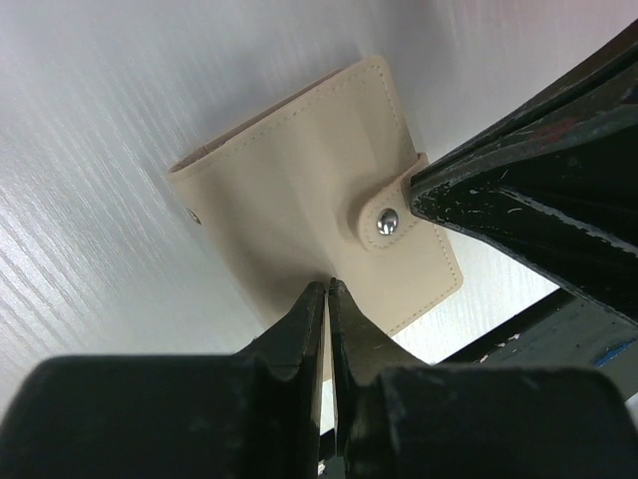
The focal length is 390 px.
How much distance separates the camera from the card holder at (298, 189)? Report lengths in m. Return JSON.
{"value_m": 0.130}

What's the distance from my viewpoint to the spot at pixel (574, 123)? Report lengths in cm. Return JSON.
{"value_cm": 8.2}

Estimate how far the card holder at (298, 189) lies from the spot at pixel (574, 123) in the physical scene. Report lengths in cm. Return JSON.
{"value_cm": 7.9}

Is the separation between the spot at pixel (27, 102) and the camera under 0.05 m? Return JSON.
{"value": false}

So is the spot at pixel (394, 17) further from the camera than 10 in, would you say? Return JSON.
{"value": false}

